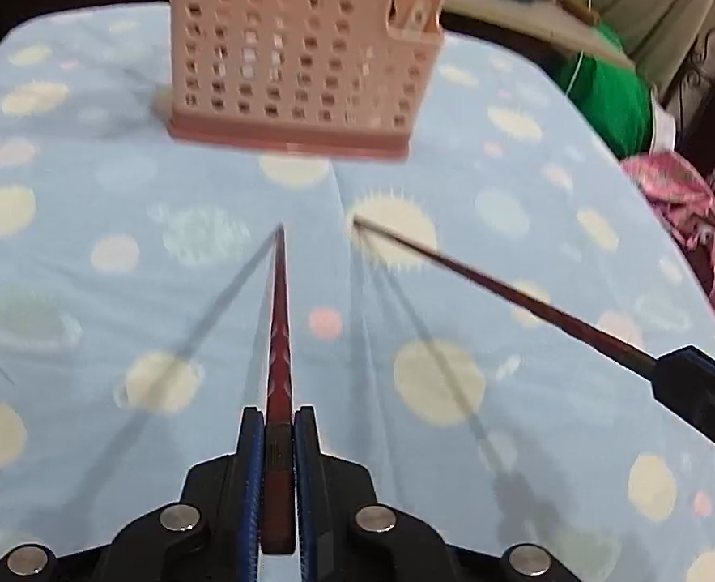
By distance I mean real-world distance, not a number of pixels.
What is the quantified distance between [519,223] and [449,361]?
5.81 inches

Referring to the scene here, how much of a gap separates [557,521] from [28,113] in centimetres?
46.7

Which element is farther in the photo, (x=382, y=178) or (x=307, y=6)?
(x=382, y=178)

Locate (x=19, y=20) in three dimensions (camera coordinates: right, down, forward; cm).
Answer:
(-49.9, -42.4, 55.0)

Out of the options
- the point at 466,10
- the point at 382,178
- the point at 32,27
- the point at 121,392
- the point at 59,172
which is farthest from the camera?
the point at 466,10

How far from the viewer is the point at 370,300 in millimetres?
289

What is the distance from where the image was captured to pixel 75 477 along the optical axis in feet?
0.608

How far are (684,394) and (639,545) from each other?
15.7cm

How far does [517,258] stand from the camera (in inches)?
13.47

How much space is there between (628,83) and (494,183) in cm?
81.6

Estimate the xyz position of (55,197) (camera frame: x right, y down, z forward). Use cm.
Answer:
(-19.4, -6.2, 27.7)

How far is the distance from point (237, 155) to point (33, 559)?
0.317 m

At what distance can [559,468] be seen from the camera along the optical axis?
0.252m

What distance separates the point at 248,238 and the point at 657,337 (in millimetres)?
312

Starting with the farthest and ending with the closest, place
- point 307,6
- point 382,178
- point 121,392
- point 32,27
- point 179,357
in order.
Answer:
point 32,27, point 382,178, point 307,6, point 179,357, point 121,392

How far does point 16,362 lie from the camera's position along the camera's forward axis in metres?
0.207

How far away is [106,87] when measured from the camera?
0.361 m

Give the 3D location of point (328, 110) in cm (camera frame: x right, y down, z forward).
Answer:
(-1.8, -12.6, 33.4)

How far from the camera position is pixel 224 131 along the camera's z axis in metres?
0.337

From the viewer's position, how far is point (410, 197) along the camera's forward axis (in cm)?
35.2

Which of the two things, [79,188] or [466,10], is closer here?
[79,188]

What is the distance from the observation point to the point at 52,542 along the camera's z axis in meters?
0.164

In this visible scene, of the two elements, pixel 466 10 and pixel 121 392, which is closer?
pixel 121 392
